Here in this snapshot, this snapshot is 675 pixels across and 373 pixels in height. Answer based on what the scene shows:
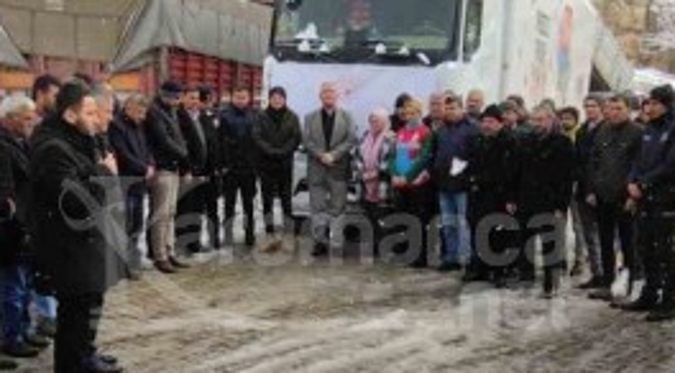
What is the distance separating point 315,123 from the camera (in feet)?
29.2

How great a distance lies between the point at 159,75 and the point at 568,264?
270 inches

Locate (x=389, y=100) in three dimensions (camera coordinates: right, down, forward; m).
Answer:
(0.55, -0.89, 9.22)

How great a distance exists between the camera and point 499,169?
8.06 m

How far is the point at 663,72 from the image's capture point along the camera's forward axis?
44799 mm

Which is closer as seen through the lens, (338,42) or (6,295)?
(6,295)

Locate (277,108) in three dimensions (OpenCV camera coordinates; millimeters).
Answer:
(-636, -802, 9092)

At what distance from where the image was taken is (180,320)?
6468 millimetres

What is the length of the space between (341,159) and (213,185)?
139cm

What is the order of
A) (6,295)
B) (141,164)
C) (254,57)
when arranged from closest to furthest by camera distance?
(6,295) → (141,164) → (254,57)

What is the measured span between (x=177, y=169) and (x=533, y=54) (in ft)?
15.8

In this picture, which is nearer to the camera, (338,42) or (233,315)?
(233,315)

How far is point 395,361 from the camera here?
563 cm

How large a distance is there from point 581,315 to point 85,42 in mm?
9228

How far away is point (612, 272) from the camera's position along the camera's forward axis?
789cm

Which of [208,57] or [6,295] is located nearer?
[6,295]

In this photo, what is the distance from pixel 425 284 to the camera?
7985mm

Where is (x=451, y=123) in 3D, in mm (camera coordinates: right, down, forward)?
(1080, -585, 8346)

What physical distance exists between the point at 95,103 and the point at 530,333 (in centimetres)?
368

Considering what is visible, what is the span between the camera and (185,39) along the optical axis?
1346cm

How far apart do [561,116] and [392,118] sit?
5.46 feet

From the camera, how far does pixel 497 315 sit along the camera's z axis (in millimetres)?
6938

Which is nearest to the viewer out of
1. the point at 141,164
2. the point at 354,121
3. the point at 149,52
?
the point at 141,164
